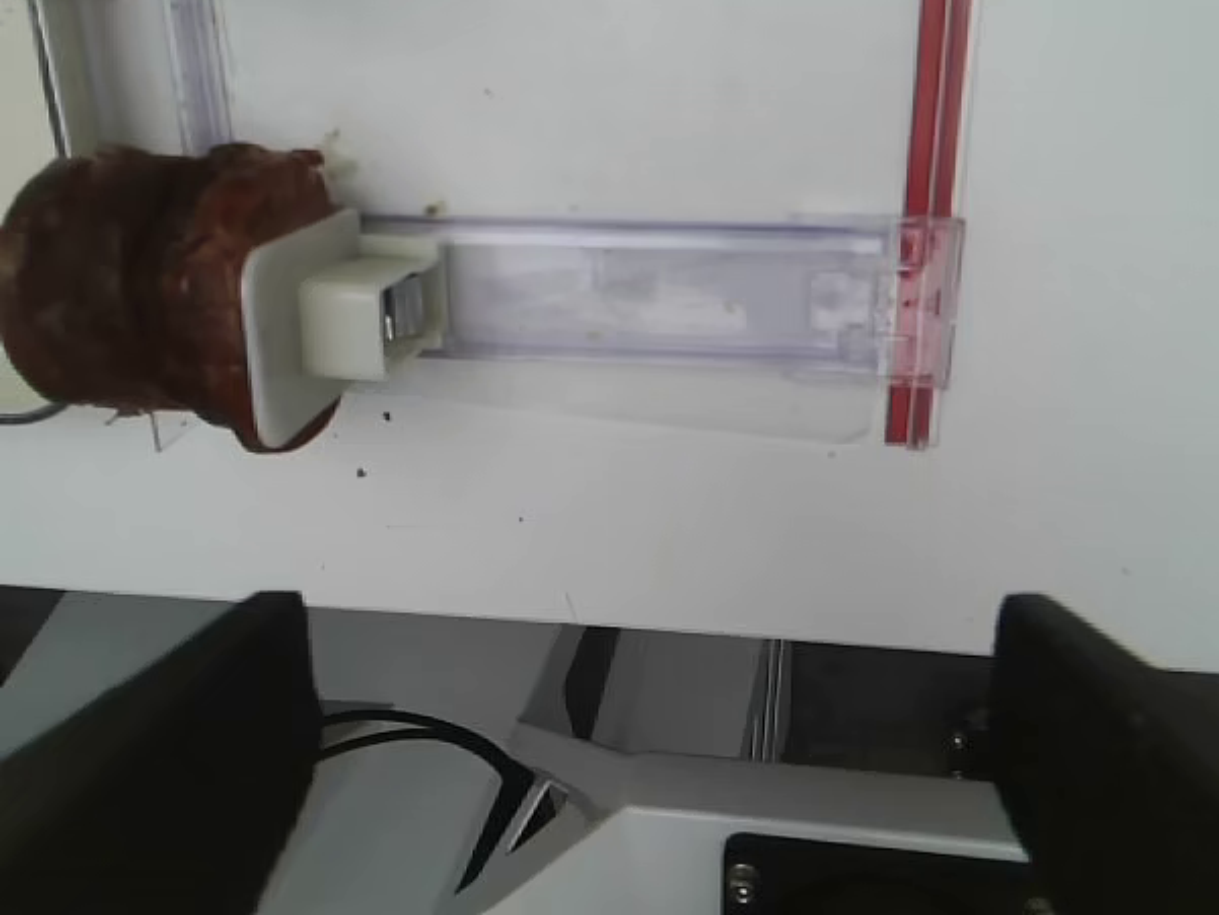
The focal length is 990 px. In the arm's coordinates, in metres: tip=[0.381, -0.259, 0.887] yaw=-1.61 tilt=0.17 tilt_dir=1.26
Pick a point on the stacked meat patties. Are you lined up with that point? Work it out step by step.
Stacked meat patties: at (142, 297)
Spot straight below the gripper: (734, 366)
Error right in the image ≈ -0.106 m
Error up in the image ≈ 0.026 m
Image right, in the arm's axes = (cos(yaw), sin(yaw)) = (cos(-1.61), sin(-1.61)) = (-0.039, -0.999)
Image up, in the arm's axes = (-sin(yaw), cos(yaw)) = (0.999, -0.039)
Move = error right × image right + error up × image up = -0.106 × (-0.039, -0.999) + 0.026 × (0.999, -0.039) = (0.030, 0.105) m
Goal = tip + move = (0.381, -0.259) + (0.030, 0.105) = (0.411, -0.154) m
Length of the move = √(0.030² + 0.105²) = 0.109 m
Lined up (within 0.02 m)? 0.109 ≥ 0.02, so no
